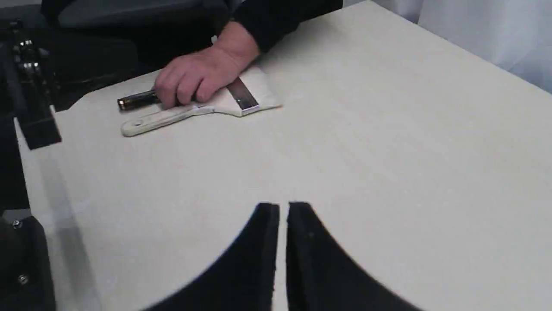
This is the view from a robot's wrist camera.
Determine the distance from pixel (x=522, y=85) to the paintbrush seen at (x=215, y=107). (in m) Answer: 0.488 metres.
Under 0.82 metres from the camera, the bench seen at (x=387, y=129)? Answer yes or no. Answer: Yes.
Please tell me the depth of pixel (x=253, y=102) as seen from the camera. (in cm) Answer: 58.4 centimetres.
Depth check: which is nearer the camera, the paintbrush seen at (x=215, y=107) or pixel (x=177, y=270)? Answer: Pixel (x=177, y=270).
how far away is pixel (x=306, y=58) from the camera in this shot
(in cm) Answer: 70.1 centimetres.
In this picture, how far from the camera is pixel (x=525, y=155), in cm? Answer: 50.6 centimetres.
